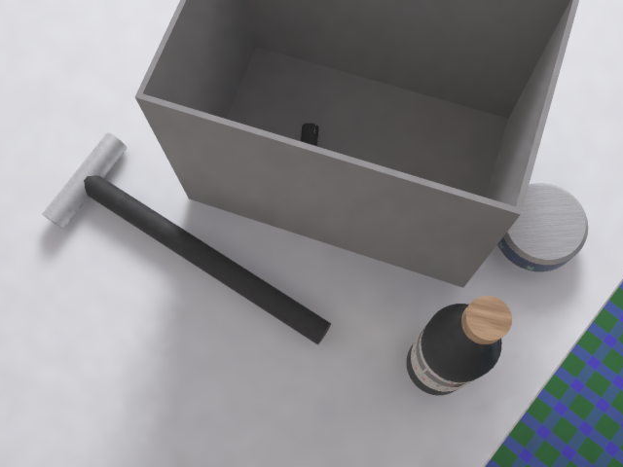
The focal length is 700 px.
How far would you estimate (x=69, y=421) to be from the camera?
676 millimetres

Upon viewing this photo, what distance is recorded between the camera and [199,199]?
73.5 cm

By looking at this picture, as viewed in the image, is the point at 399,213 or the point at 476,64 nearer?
the point at 399,213

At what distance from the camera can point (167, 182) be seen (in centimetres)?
75.1

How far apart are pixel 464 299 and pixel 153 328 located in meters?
0.314

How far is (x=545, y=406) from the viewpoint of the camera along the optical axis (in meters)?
1.258

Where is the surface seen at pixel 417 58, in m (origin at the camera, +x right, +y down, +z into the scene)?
(0.107, -0.177, 0.714)

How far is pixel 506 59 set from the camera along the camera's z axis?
66.7cm

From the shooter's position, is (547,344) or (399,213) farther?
(547,344)

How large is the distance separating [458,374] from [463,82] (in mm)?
325

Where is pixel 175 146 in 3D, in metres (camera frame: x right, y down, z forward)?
(-0.118, -0.076, 0.607)

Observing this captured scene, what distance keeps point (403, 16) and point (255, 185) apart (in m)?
0.211

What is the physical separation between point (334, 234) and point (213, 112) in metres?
0.179

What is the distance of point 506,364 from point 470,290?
79 millimetres

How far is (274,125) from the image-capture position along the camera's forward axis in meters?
0.766

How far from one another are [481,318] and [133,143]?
1.499ft

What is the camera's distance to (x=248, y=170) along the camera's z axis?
0.602 metres

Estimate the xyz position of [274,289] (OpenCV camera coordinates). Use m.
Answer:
(-0.036, 0.055, 0.691)

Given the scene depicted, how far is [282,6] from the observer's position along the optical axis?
2.317 feet

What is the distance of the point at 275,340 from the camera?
0.696 metres
